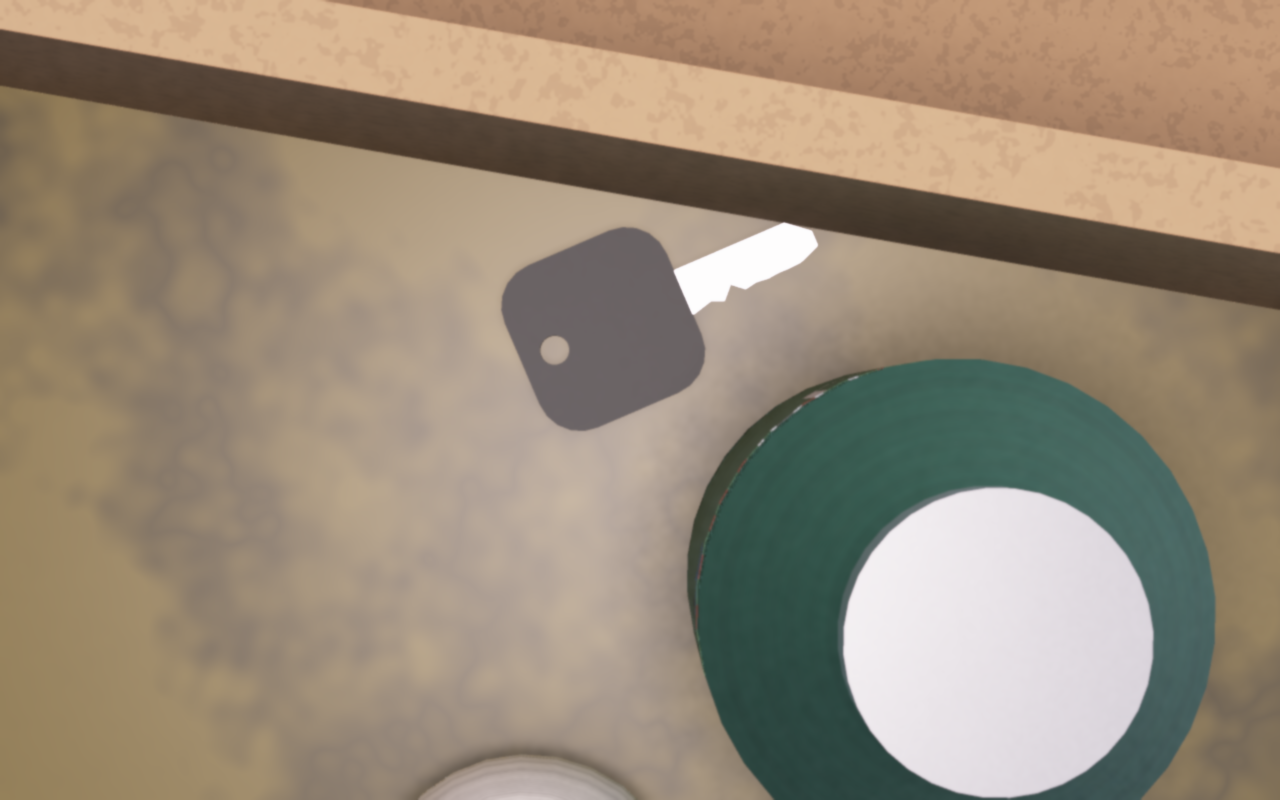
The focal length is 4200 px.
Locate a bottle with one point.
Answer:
[950, 592]

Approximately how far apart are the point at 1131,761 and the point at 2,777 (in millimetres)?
194

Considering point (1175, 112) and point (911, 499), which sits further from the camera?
point (1175, 112)

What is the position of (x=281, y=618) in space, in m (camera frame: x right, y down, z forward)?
(-0.050, 0.030, 0.580)

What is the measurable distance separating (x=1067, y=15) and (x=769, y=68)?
42mm

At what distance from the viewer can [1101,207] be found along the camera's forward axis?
1.510 feet

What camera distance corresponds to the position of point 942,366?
0.46 meters

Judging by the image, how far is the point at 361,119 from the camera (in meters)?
0.51

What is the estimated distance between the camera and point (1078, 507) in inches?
17.03

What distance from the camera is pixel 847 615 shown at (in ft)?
1.33

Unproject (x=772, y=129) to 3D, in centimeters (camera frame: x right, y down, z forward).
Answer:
(1.5, -3.0, 46.0)

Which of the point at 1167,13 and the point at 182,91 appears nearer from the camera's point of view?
the point at 182,91

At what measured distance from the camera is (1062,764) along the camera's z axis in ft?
1.33

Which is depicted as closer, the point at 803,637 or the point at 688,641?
the point at 803,637

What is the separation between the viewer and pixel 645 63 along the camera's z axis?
1.510 ft

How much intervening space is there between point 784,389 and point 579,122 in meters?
0.13

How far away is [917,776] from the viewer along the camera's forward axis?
1.419ft

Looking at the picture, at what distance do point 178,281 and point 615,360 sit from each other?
6.2 cm
